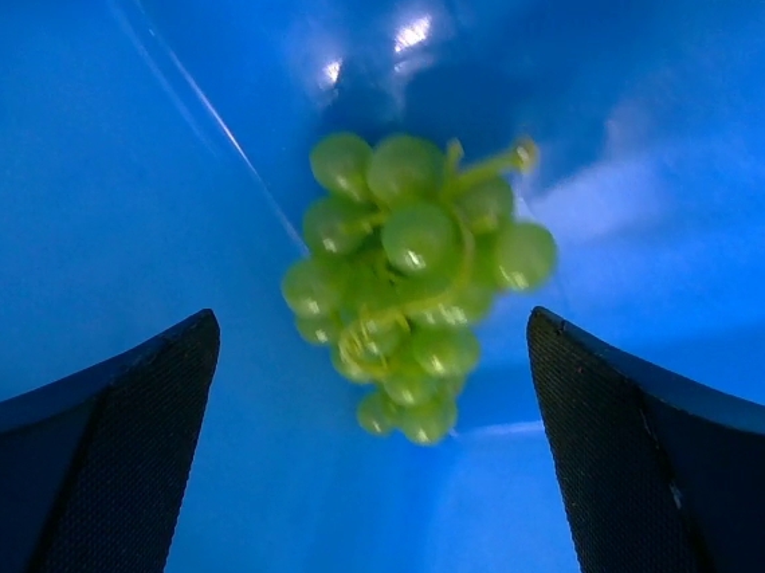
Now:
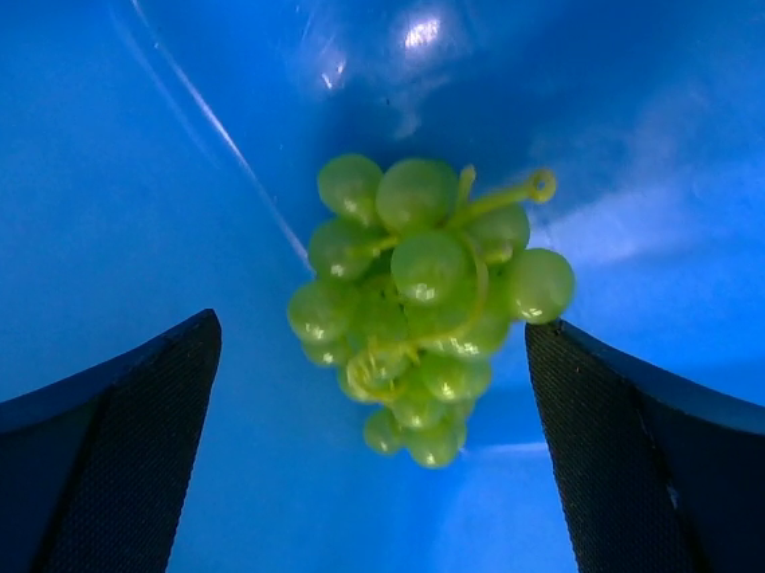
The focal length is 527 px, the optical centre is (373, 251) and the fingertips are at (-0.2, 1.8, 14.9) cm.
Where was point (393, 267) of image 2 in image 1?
[384, 239]
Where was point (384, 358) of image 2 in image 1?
[375, 330]
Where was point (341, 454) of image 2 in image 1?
[336, 435]
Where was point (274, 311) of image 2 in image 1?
[269, 296]
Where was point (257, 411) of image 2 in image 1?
[252, 391]
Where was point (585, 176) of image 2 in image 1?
[565, 151]
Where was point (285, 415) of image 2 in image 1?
[280, 397]
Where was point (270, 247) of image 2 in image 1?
[263, 234]
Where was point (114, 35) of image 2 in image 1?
[113, 29]
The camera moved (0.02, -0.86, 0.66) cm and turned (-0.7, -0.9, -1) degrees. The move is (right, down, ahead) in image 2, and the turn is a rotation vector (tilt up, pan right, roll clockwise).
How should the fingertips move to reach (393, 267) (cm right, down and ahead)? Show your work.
Same point in image 1: (384, 239)
Lens distortion: small
With the camera's turn undone = (384, 239) rotated by (0.7, 0.9, 1) degrees = (393, 233)
Disparity in y = 233 - 267 = -34 px
Pixels from centre = 233 - 251 = -18 px
Depth = (focal length · move down - pixels from centre · move ahead) / disparity = (527 · (-0.86) - (-18) · 0.66) / (-34) = (-453.22 - (-11.88)) / (-34) = -441.34 / (-34) = 13.0 cm
Right of the camera = (x - centre x) · depth / focal length = (393 - 373) · 13.0 / 527 = 0.5 cm
Down from the camera = (y - centre y) · depth / focal length = (267 - 251) · 13.0 / 527 = 0.4 cm
Offset = (right, down, depth) - fingertips = (0.5, 0.4, 13.0) - (-0.2, 1.8, 14.9) = (0.7, -1.4, -1.9) cm
Is that point where the fingertips would close? no
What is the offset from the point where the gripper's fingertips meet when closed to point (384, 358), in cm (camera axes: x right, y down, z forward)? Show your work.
Same point in image 1: (375, 330)
Lens distortion: small
With the camera's turn undone = (375, 330) rotated by (0.7, 0.9, 1) degrees = (382, 324)
Disparity in y = 324 - 358 = -34 px
Pixels from centre = 324 - 251 = 73 px
Depth = (focal length · move down - pixels from centre · move ahead) / disparity = (527 · (-0.86) - 73 · 0.66) / (-34) = (-453.22 - 48.18) / (-34) = -501.4 / (-34) = 14.7 cm
Right of the camera = (x - centre x) · depth / focal length = (384 - 373) · 14.7 / 527 = 0.3 cm
Down from the camera = (y - centre y) · depth / focal length = (358 - 251) · 14.7 / 527 = 3.0 cm
Offset = (right, down, depth) - fingertips = (0.3, 3.0, 14.7) - (-0.2, 1.8, 14.9) = (0.5, 1.2, -0.2) cm
Is that point where the fingertips would close? yes
